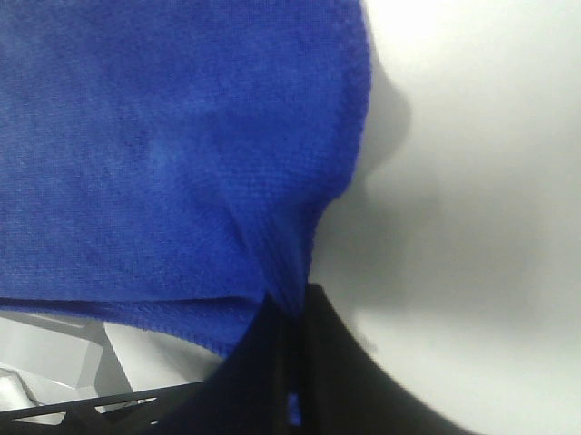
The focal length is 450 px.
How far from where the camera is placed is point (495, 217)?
0.096 meters

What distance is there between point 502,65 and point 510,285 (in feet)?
0.161

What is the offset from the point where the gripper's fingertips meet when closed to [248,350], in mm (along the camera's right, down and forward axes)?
(-8, -3, -35)

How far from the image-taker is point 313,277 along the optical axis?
0.126 m

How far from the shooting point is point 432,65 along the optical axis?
87 millimetres

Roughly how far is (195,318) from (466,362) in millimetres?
81

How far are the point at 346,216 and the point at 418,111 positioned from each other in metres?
0.032

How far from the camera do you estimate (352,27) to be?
0.092 meters

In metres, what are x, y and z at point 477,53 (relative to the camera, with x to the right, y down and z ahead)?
(0.034, -0.027, 0.084)

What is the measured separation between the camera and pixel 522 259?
0.099 meters

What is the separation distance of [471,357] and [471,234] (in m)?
0.039

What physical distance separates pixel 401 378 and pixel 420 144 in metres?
0.073

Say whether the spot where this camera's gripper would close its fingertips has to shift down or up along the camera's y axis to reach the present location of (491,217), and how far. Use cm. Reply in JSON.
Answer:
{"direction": "up", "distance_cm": 2.8}

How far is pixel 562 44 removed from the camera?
7.9 centimetres

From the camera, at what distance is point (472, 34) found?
83mm

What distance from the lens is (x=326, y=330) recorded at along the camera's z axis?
92 millimetres

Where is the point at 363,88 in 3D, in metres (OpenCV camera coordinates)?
(0.015, -0.024, 0.096)

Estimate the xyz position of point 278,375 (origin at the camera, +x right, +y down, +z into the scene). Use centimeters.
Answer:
(-0.2, 2.9, 7.7)

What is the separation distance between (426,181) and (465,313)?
3.6cm

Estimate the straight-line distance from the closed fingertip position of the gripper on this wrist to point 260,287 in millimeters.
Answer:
16

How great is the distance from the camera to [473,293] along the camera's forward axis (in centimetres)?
10.7
